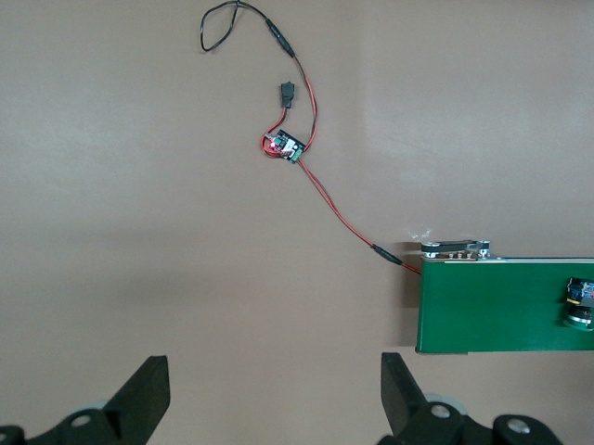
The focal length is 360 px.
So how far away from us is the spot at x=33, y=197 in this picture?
About 22.7 inches.

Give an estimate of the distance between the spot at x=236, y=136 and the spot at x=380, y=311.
roughly 15.2 inches

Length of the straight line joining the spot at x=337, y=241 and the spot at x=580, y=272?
Around 15.2 inches.

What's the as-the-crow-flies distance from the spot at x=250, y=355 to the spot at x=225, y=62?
Approximately 19.3 inches.

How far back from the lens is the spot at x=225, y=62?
22.1 inches, roughly.

